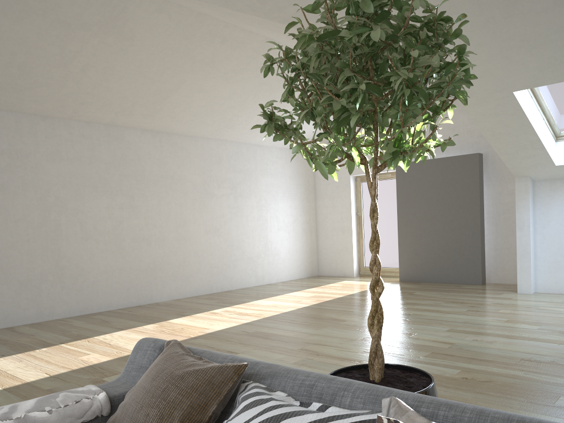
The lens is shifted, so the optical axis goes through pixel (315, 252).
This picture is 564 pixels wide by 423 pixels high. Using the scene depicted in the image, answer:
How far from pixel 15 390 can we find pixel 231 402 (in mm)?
2908

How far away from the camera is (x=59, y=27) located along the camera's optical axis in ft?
17.3

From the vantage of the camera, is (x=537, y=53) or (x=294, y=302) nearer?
(x=537, y=53)

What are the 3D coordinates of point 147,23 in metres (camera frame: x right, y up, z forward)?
(-1.93, 2.63, 5.63)

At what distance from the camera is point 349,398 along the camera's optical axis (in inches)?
53.3

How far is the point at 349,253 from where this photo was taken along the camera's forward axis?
10.5 metres

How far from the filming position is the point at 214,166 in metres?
8.81

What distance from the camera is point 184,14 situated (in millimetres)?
5677

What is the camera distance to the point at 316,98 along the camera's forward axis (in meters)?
1.74

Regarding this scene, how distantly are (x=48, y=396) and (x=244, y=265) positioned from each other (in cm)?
764

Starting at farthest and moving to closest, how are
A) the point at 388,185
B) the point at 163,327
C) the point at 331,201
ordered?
the point at 331,201
the point at 388,185
the point at 163,327

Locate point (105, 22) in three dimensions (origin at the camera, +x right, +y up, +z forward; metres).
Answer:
(-2.33, 2.53, 5.40)

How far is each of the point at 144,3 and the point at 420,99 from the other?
4.91 m

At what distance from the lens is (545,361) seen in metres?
3.82

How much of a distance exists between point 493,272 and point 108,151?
6.58 metres

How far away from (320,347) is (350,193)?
6.23 metres

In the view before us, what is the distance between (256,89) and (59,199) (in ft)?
10.9

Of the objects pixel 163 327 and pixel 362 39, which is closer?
pixel 362 39

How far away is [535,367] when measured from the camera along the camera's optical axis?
3683mm

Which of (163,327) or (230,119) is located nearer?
(163,327)

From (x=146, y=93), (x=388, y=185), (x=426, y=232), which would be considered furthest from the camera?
(x=388, y=185)

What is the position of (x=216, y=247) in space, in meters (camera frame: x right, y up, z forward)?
(-1.80, 0.08, 8.84)

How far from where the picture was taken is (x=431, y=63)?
1.46m
